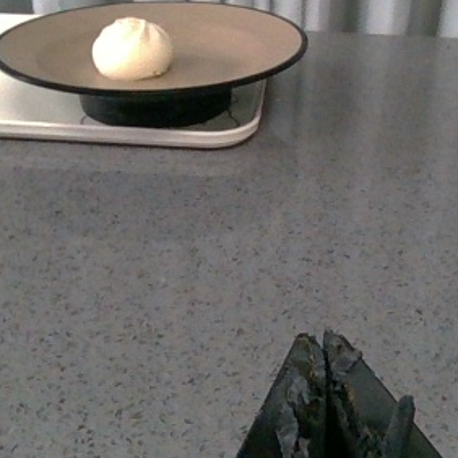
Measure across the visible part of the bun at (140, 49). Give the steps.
Physical span: about 6.0 cm
Edges: (91, 49), (172, 49)
Span in the image = 172 - 91 = 81 px
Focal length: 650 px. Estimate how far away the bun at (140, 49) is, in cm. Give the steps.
Distance = focal length * physical span / span in the image = 650 * 6.0 / 81 = 48.1 cm
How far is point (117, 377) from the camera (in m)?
0.251
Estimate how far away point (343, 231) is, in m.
0.349
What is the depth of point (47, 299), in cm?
29.3
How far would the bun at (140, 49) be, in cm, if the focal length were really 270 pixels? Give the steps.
Distance = focal length * physical span / span in the image = 270 * 6.0 / 81 = 20.0 cm
